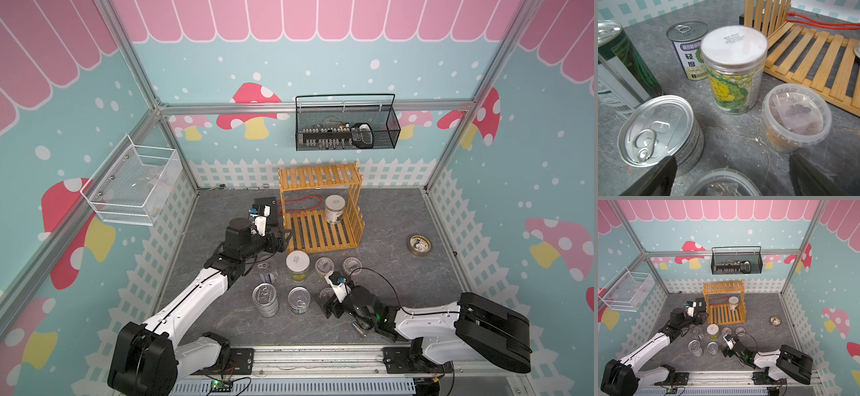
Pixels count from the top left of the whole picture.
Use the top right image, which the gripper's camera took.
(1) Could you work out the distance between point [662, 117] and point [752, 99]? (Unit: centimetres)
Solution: 12.5 cm
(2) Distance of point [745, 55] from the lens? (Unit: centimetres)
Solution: 13.7 cm
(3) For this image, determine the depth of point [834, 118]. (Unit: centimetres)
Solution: 19.2 cm
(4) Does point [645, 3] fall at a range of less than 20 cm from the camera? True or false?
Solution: false
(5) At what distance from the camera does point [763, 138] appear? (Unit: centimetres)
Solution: 18.0 cm
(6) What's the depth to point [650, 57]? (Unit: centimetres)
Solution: 31.9 cm
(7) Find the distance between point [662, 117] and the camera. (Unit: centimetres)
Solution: 14.2 cm
